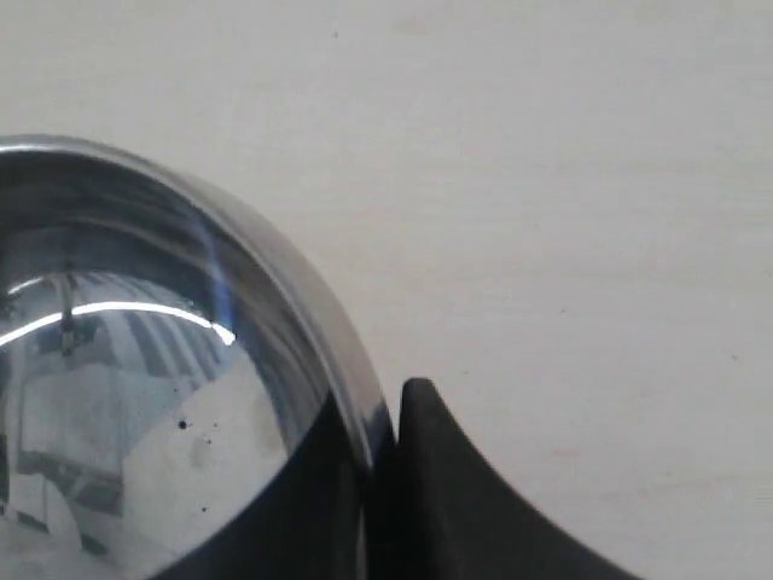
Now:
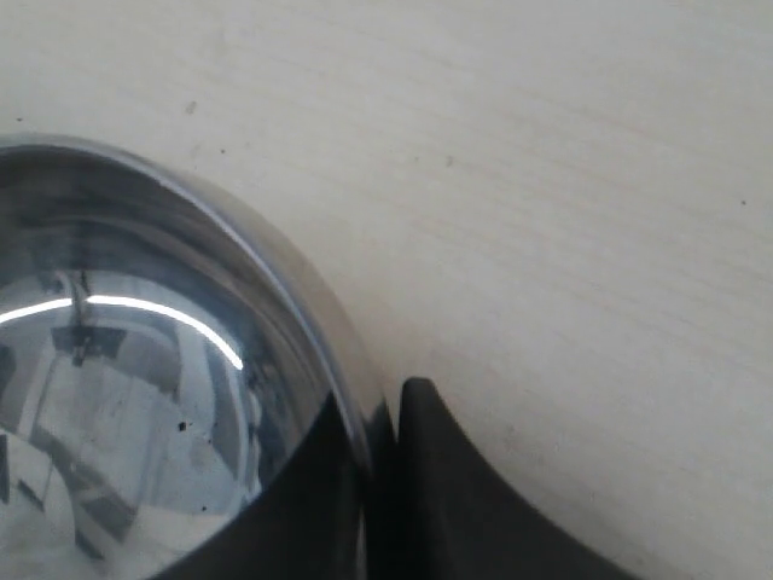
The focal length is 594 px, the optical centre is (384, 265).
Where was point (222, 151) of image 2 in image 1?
out of view
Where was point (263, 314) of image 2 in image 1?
moved
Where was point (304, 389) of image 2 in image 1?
moved
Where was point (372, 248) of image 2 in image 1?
out of view
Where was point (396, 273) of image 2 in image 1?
out of view
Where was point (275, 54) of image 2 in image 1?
out of view
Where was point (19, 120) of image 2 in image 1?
out of view
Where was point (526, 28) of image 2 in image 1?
out of view
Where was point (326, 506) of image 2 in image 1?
on the gripper
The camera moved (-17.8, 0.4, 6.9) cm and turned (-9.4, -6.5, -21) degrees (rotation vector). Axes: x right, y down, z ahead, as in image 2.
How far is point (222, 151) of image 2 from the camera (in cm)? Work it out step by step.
Match in image 1: out of view, so can't triangulate
Depth: about 17.1 cm
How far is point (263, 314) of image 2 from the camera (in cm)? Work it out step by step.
Match in image 1: it moved, so can't triangulate
Depth: about 15.2 cm
